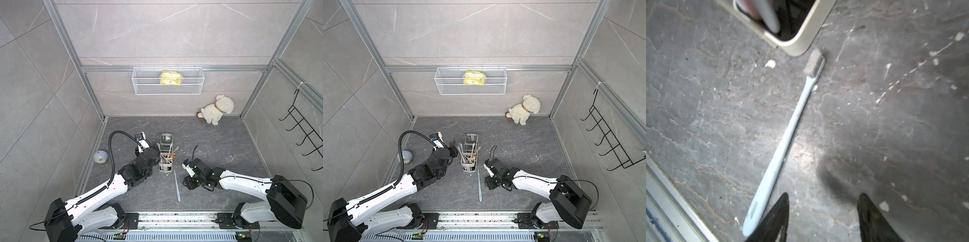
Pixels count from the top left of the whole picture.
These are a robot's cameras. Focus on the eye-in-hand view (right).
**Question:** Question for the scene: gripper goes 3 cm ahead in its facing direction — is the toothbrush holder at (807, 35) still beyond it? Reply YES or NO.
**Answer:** YES

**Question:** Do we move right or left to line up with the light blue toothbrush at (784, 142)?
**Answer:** left

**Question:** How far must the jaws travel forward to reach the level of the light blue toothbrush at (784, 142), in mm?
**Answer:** 48 mm

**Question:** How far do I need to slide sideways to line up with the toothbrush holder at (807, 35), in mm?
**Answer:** 17 mm to the left

